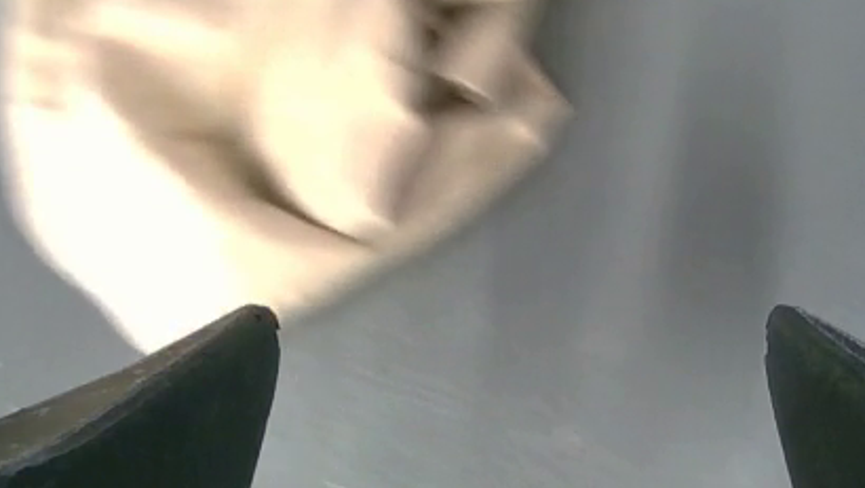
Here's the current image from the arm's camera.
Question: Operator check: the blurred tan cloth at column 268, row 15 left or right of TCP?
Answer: left

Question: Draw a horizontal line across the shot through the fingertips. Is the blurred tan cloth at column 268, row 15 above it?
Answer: yes

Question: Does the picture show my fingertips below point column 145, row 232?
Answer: yes

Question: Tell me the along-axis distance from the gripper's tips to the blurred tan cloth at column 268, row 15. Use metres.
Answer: 0.101

